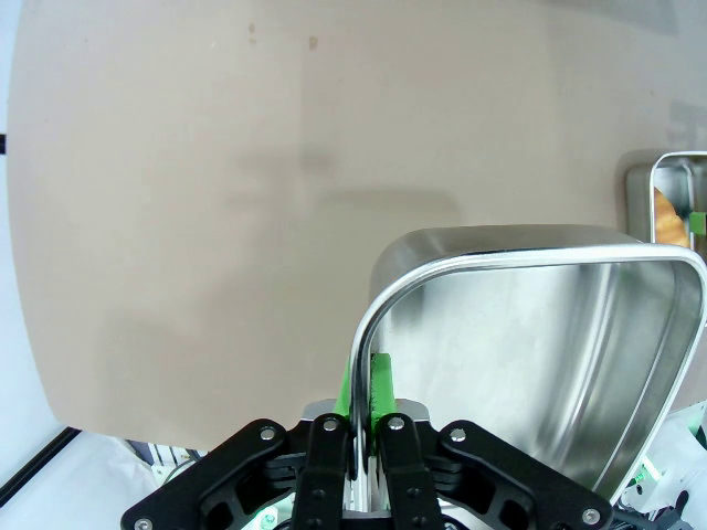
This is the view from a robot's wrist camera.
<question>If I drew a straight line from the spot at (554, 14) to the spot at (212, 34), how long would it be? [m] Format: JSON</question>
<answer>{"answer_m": 0.323}</answer>
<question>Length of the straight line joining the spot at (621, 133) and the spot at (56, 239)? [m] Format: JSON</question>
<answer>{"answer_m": 0.596}</answer>
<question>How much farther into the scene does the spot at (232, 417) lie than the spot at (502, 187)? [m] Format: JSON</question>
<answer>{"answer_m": 0.053}</answer>
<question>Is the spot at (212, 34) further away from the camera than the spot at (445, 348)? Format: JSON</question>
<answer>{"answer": true}</answer>
